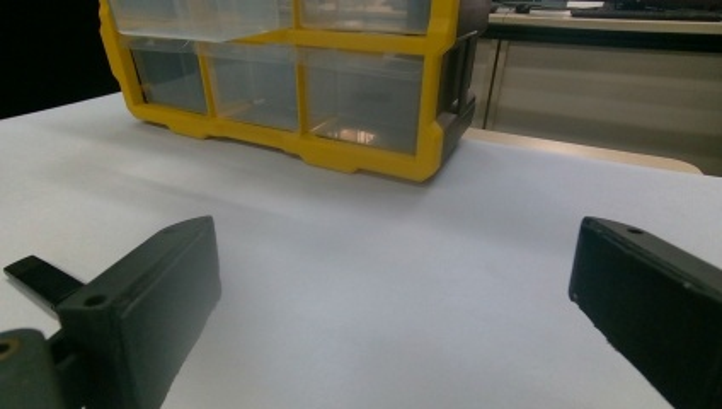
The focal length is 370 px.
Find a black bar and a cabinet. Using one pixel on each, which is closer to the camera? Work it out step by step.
Black bar: at (40, 278), depth ≈ 20.9 cm
Cabinet: at (290, 77), depth ≈ 34.2 cm
Compare the depths: 20.9 < 34.2
Answer: black bar
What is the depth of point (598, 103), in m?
1.258
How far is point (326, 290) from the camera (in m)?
0.213
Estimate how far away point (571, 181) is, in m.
0.329
